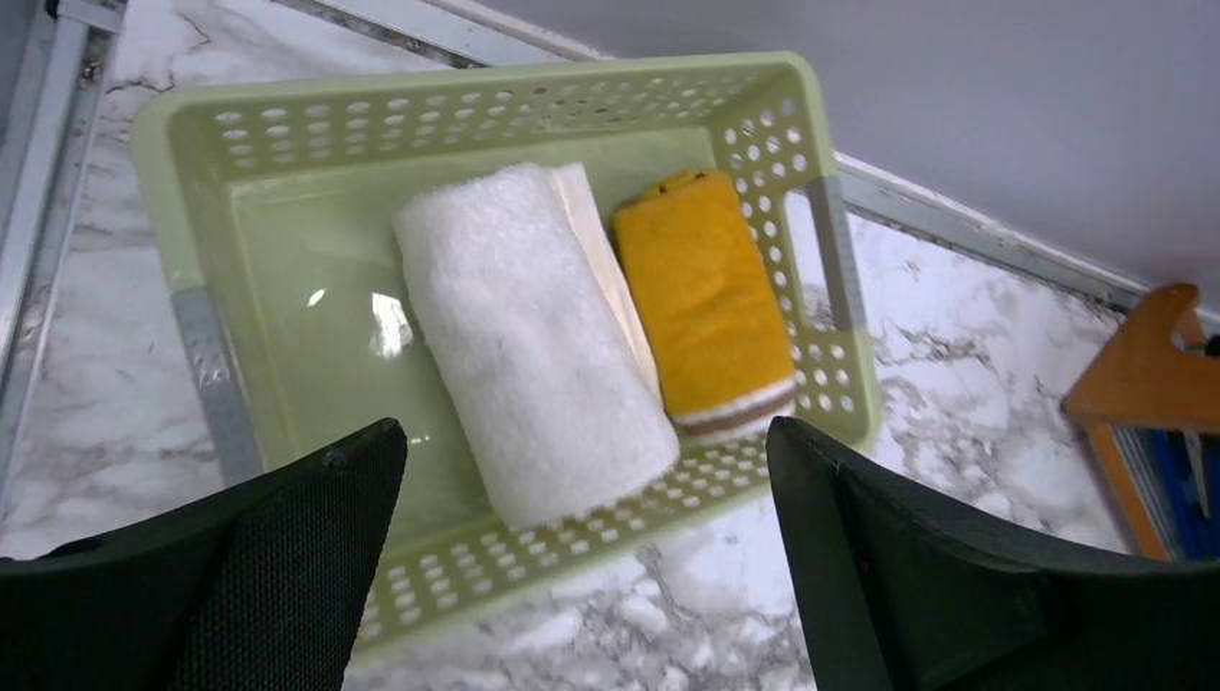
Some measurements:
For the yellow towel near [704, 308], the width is 7 cm.
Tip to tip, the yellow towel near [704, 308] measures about 13 cm.
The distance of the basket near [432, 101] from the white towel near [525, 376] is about 12 cm.
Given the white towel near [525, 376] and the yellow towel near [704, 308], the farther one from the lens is the yellow towel.
